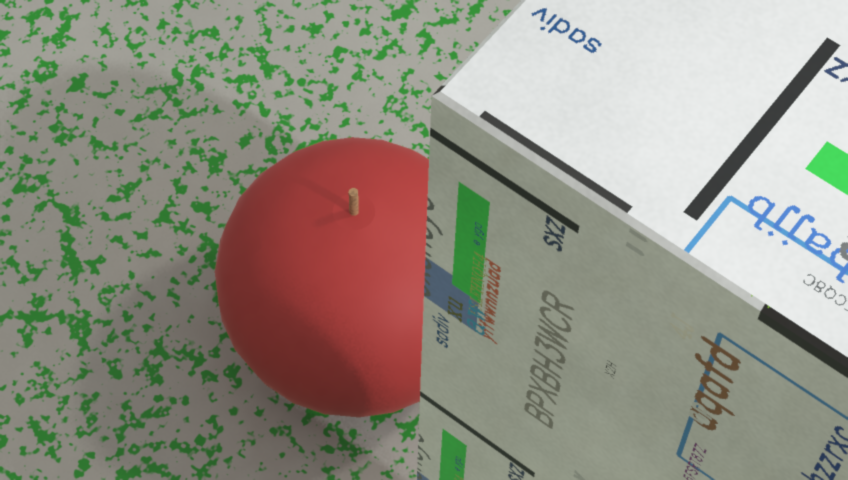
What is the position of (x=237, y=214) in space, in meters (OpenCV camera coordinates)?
(-0.052, -0.007, 0.519)

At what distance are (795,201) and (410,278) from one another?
10.83 inches

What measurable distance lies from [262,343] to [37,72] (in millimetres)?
155

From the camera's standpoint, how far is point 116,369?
0.559m

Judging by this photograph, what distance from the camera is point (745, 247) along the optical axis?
0.225m

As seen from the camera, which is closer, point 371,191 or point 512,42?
point 512,42

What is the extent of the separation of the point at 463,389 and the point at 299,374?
0.212 m

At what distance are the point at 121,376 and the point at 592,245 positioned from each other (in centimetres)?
34.1

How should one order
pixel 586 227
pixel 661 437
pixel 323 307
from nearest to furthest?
pixel 586 227 < pixel 661 437 < pixel 323 307

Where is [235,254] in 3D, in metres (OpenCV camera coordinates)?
(-0.051, 0.004, 0.512)

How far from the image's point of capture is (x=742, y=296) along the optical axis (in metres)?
0.223

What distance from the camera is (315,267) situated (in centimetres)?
49.7

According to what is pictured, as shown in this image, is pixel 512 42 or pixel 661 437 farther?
pixel 661 437

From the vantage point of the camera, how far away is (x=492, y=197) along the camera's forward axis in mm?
245

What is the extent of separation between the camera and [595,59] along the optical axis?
0.238 meters

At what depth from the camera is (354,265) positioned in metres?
0.496

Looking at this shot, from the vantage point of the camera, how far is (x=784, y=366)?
8.97 inches

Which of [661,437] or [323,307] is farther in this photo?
[323,307]

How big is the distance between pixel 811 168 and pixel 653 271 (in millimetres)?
23

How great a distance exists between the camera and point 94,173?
23.31 inches

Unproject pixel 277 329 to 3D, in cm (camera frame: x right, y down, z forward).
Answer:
(-3.9, 2.4, 50.3)

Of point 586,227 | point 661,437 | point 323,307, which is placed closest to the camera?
point 586,227

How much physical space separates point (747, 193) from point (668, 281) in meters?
0.014
